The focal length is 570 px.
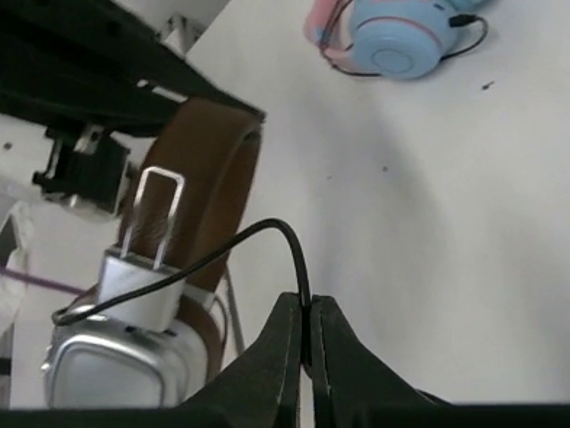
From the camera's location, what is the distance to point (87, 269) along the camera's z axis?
32.18 inches

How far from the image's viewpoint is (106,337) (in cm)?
22.8

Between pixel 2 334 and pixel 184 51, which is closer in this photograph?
pixel 184 51

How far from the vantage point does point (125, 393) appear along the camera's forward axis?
234mm

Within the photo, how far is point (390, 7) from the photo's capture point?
41.5 centimetres

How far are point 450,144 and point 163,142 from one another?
26.2 centimetres

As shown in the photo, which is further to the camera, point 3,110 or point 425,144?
point 425,144

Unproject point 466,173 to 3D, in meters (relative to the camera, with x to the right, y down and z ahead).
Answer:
(0.133, -0.030, 0.413)

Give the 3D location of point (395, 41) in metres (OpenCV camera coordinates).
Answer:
(0.082, -0.128, 0.420)

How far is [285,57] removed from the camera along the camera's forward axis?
62.4 cm

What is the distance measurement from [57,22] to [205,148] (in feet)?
0.262

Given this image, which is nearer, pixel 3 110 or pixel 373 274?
pixel 3 110

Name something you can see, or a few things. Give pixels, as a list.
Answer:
- cable [235,241]

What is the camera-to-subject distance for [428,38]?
1.370 ft

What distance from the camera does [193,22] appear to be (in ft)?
2.891

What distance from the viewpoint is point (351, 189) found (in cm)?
49.4

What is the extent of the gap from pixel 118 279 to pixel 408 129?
0.308m

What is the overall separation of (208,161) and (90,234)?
0.660m
